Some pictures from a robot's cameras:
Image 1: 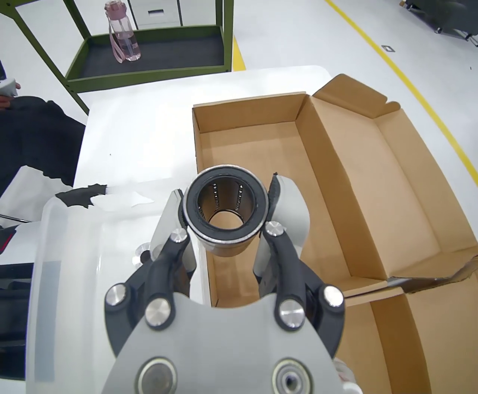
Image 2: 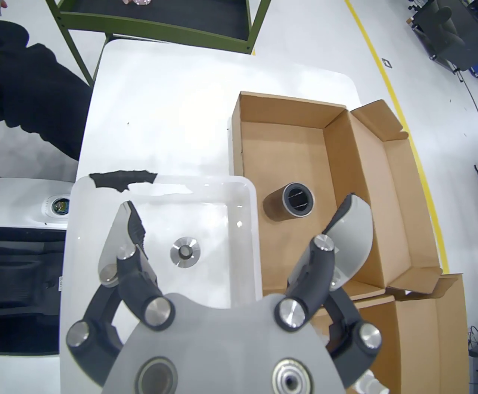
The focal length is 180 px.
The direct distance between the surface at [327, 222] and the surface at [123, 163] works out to 14.5 inches.
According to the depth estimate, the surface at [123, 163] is 11.3 inches from the camera.
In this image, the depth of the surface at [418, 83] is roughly 67.6 inches.
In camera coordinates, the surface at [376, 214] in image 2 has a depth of 11.1 inches.
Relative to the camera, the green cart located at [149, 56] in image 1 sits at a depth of 30.1 inches.
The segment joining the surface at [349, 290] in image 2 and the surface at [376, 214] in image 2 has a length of 5.1 inches.
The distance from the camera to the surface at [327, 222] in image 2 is 12.8 inches.
